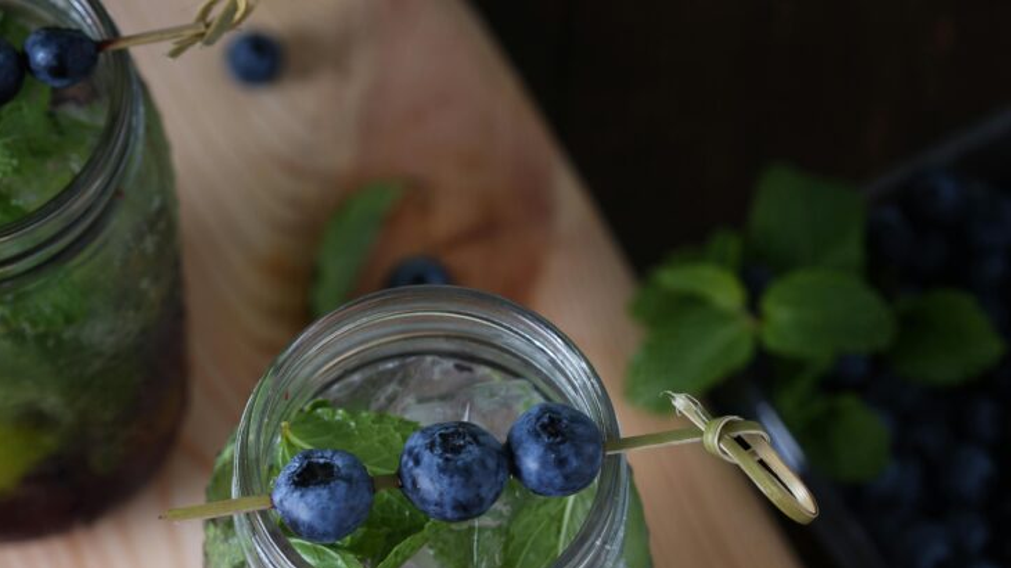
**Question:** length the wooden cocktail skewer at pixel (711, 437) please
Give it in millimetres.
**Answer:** 105 mm

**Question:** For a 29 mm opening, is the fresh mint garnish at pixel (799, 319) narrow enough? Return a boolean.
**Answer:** false

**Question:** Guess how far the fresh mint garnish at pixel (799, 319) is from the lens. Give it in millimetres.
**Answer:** 661 mm

